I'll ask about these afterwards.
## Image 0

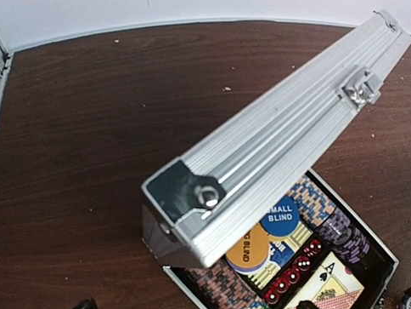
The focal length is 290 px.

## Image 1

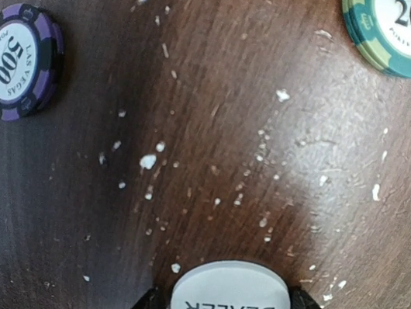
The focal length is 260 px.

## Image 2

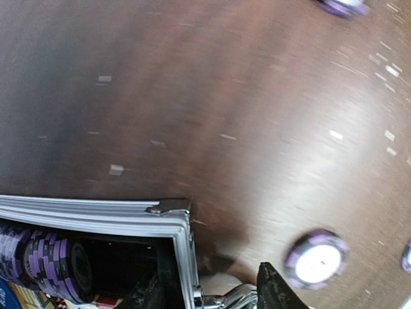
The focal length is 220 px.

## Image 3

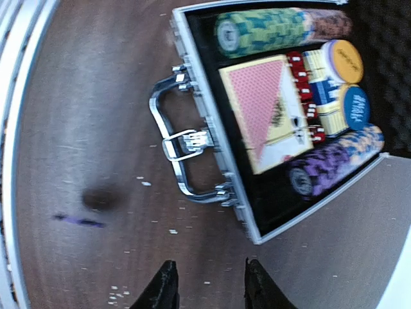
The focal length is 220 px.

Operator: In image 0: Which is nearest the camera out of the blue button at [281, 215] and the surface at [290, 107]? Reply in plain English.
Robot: The surface at [290, 107], it seems.
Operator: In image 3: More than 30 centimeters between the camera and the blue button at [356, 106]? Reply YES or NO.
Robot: NO
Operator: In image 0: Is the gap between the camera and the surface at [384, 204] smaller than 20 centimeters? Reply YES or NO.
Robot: NO
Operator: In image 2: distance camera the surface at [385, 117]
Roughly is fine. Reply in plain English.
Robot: It's 10 centimeters away.
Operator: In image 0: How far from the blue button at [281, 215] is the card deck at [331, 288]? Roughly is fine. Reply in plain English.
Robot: Straight line: 10 centimeters.
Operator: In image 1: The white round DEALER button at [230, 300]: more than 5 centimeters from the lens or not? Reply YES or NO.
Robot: YES
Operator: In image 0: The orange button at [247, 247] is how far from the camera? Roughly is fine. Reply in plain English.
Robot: 28 centimeters.
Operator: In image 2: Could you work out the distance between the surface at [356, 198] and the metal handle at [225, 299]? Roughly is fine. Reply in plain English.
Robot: Approximately 9 centimeters.
